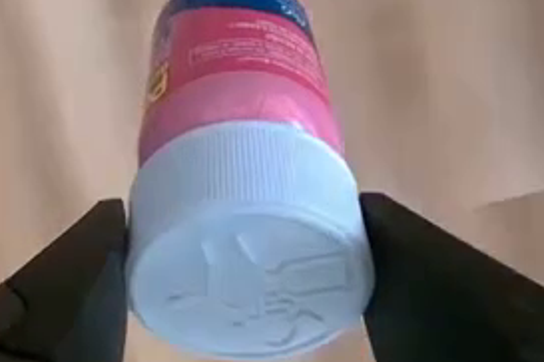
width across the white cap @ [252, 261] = 0.03 m
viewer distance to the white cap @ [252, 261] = 0.09 m
